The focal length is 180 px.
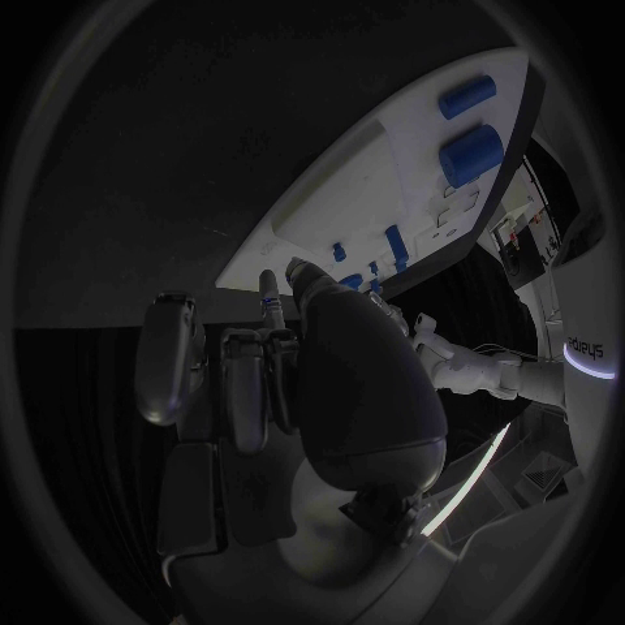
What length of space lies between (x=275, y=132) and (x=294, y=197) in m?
0.044

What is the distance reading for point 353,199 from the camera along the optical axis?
5.22 inches

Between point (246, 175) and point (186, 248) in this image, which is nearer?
point (246, 175)

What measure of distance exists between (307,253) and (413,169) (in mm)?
143

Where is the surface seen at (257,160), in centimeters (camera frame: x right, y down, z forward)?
(-3.6, -8.6, 10.1)

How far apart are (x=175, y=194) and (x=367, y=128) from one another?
0.464ft

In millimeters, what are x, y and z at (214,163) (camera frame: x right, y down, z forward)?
(-64, -81, 91)

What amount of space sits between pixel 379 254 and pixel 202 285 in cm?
28.2

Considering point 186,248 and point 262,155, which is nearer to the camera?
point 262,155

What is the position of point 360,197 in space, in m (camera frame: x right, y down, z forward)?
(0.044, -0.079, 0.131)

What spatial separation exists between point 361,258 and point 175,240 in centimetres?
25.8

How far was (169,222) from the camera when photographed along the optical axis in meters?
0.110

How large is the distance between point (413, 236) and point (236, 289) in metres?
0.296

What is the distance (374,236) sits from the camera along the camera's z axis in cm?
19.6

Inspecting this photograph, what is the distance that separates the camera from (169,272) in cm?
15.8

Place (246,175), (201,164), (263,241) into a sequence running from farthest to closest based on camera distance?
(263,241)
(246,175)
(201,164)

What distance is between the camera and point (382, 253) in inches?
11.05

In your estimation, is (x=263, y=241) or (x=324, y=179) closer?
(x=324, y=179)

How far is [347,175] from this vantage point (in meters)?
0.108

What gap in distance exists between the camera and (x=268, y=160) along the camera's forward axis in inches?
4.12

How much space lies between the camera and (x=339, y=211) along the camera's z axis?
140 mm

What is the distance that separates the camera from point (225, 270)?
7.39 inches

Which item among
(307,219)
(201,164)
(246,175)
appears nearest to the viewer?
(201,164)
